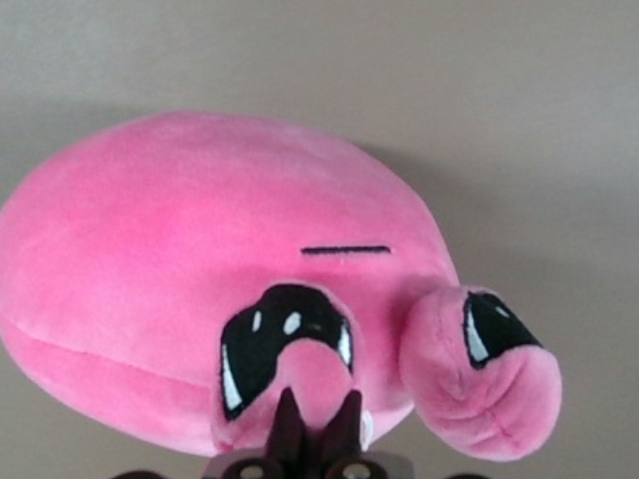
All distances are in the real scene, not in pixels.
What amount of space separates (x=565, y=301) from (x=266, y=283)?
265 mm

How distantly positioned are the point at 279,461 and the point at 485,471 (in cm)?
34.4

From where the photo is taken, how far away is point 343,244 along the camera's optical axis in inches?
8.69

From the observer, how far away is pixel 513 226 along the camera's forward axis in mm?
393

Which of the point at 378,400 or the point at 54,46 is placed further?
the point at 54,46

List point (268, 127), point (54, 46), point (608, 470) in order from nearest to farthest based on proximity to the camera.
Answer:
point (268, 127), point (54, 46), point (608, 470)

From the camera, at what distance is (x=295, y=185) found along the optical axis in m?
0.231

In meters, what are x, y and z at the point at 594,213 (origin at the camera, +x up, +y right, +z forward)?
(0.017, 0.177, 0.394)

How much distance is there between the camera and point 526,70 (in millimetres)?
373

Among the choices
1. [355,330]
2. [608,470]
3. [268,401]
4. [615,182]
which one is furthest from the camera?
[608,470]

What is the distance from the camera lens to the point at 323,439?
13.8 cm

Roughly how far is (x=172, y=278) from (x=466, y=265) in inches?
9.05

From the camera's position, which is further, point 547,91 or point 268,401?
point 547,91

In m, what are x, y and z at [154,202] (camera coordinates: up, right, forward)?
(0.014, -0.060, 0.232)

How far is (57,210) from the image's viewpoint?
0.796 ft

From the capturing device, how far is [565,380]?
41.8cm

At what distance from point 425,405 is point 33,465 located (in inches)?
12.24

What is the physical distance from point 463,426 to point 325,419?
0.070 m

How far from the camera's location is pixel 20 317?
23.0 cm

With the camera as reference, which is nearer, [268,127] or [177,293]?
[177,293]

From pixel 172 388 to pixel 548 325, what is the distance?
282mm

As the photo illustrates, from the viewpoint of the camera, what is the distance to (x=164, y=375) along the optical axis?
21.0cm

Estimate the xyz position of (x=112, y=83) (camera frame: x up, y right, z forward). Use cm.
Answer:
(9.0, -11.8, 36.4)
